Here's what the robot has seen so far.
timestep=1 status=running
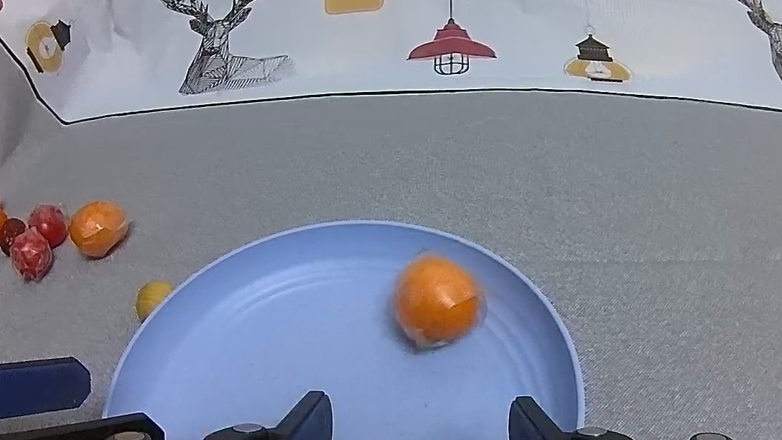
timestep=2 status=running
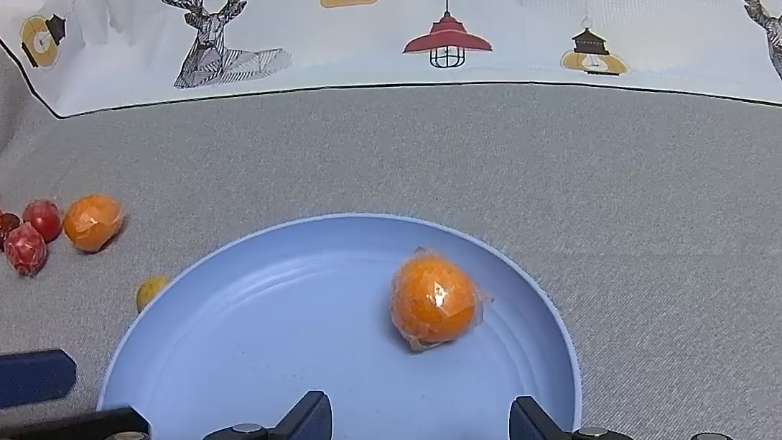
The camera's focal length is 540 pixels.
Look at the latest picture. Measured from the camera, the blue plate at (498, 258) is 24.7 centimeters away.
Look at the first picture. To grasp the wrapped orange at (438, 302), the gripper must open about 4.0 centimeters.
